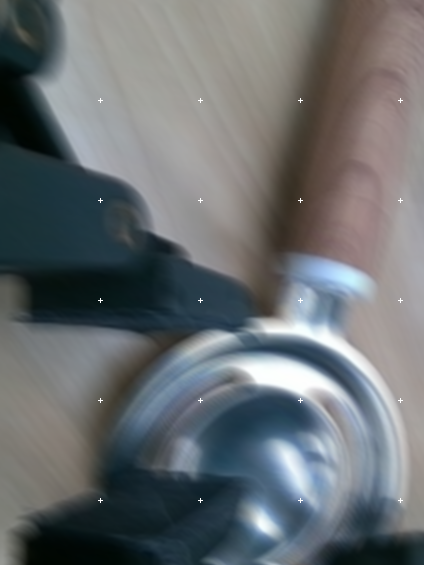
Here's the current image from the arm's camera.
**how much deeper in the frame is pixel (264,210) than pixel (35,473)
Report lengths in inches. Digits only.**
0.9

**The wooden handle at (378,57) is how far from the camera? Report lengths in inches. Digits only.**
4.5

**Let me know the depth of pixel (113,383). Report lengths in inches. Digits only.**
4.1

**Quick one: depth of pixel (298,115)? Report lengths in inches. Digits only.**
4.9

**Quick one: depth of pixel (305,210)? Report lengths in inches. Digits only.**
4.4

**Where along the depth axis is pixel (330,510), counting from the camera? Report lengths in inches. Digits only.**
4.3

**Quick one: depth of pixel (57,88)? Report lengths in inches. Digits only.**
3.9

